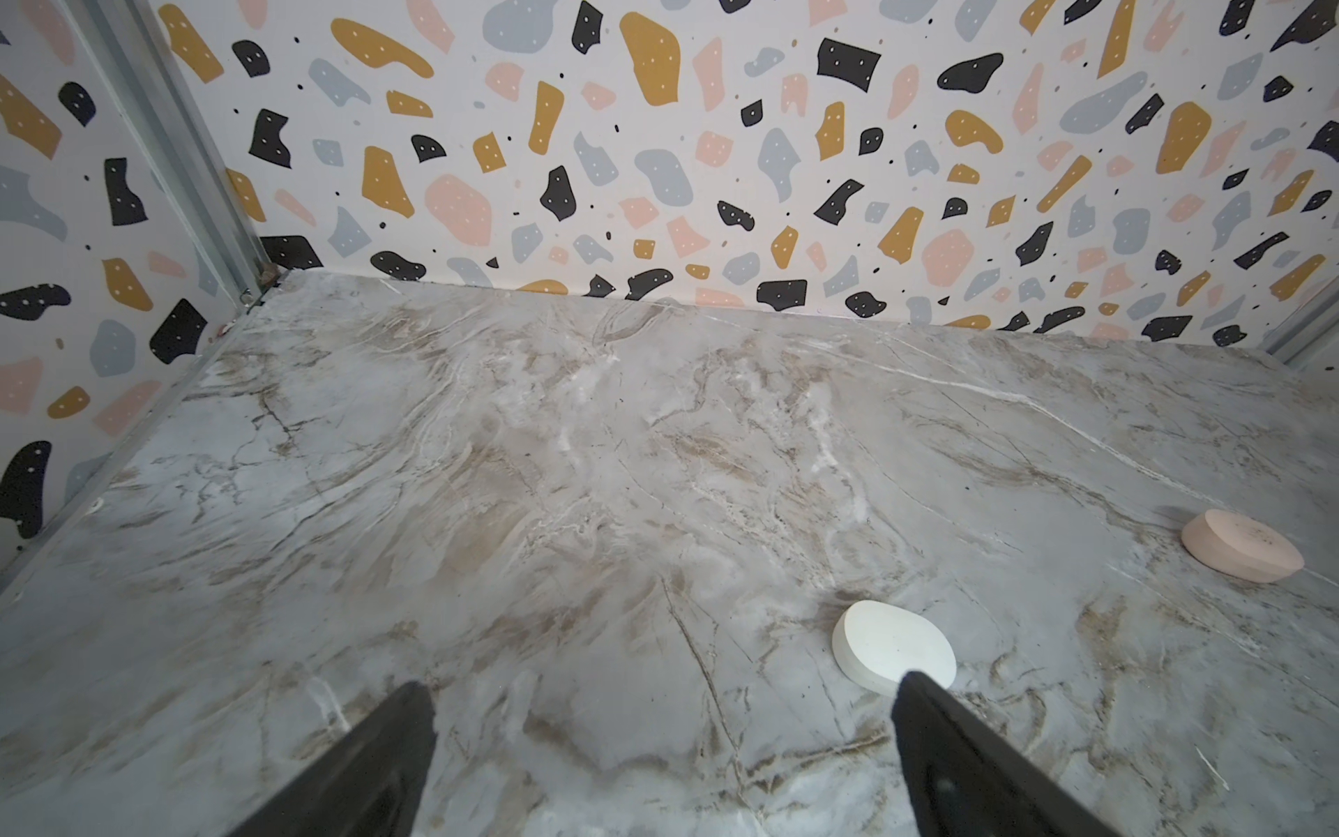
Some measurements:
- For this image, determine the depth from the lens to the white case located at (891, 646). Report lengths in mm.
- 246 mm
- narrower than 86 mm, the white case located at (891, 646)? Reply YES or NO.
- YES
